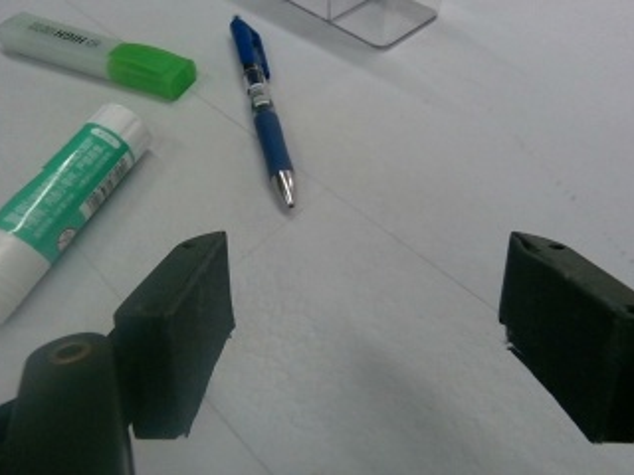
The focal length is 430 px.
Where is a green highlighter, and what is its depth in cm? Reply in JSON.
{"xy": [141, 66], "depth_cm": 21.8}
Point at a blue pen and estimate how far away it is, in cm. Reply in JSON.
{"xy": [248, 40], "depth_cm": 24.0}
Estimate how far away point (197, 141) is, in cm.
20.8
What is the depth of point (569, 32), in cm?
26.1
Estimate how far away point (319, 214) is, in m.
0.18
